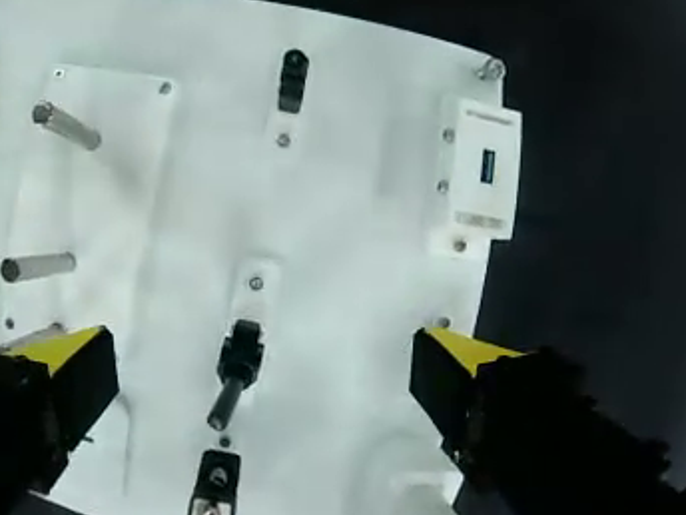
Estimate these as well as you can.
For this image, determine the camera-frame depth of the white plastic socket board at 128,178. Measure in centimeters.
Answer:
14.3 cm
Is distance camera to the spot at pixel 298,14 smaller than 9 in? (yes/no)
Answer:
Yes
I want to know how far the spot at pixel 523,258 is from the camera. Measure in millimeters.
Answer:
180 mm
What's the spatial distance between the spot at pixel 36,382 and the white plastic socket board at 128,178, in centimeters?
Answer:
10.1 cm
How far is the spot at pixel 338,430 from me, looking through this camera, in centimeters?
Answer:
16.6 cm
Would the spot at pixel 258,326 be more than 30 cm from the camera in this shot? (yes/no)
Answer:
No
